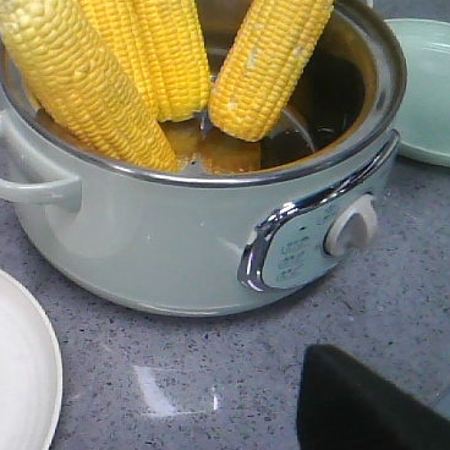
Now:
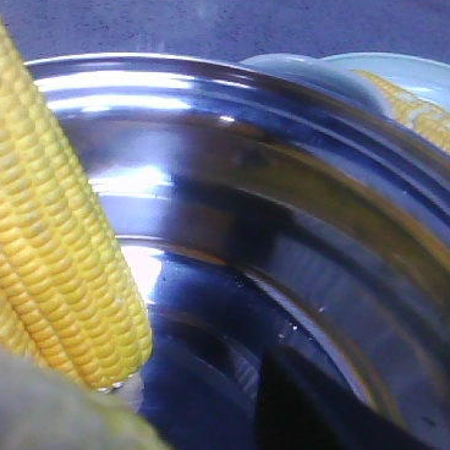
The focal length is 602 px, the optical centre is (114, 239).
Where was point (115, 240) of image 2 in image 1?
[200, 32]
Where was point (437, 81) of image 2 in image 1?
out of view
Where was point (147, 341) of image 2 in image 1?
[206, 95]
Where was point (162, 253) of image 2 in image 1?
hidden
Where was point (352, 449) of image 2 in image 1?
on the gripper
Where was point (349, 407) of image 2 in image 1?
on the gripper
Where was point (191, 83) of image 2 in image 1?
out of view
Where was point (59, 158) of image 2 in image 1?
out of view
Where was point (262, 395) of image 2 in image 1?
on the gripper
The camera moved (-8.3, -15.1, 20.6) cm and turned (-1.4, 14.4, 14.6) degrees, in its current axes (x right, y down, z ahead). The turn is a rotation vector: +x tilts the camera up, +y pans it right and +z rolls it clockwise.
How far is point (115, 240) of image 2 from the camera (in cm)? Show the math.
Same point in image 1: (200, 32)
Lens distortion: small
Without the rotation = (200, 32) rotated by (1.4, -14.4, -14.6) degrees = (-8, 18)
Disparity in y = 18 - 240 = -222 px
Pixels from centre = 18 - 239 = -221 px
Depth = (focal length · move down - pixels from centre · move ahead) / disparity = (602 · (-15.1) - (-221) · 20.6) / (-222) = (-9090.2 - (-4552.6)) / (-222) = -4537.6 / (-222) = 20.4 cm
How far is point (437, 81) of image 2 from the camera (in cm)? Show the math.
Same point in image 1: out of view, so can't triangulate
Depth ≈ 41.4 cm
